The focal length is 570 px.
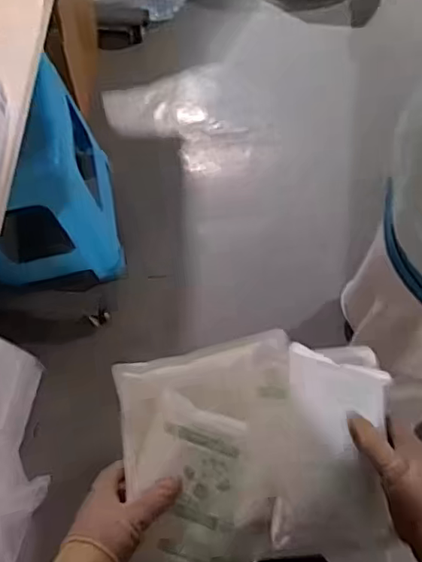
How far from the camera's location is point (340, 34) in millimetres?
1885

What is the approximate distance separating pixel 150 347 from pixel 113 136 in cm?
87.5

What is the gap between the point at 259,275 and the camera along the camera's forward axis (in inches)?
61.77

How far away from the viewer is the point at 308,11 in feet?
6.20

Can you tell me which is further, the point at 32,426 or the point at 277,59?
the point at 277,59

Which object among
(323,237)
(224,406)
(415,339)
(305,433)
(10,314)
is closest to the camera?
(305,433)

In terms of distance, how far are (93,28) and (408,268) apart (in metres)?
1.42

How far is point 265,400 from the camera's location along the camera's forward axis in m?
0.52

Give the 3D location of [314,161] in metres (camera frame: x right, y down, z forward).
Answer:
(0.358, -0.413, 1.997)

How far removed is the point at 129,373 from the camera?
1.828ft

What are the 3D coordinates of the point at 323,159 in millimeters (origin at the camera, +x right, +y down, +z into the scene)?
(387, -419, 1989)

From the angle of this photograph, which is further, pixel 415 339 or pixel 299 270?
pixel 299 270

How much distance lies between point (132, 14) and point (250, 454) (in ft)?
5.57

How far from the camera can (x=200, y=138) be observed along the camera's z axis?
1806 mm

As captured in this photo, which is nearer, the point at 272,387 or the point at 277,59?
the point at 272,387

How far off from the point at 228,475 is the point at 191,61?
1.73 metres

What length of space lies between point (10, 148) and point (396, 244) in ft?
1.86

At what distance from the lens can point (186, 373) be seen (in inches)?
22.08

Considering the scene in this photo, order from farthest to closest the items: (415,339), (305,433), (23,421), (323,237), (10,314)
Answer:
1. (323,237)
2. (10,314)
3. (23,421)
4. (415,339)
5. (305,433)

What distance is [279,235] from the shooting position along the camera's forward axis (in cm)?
163.0

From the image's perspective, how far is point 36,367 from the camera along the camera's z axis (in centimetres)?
137.9

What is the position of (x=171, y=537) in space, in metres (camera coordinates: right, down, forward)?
(-0.036, 0.231, 0.504)

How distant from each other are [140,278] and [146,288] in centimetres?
3.5
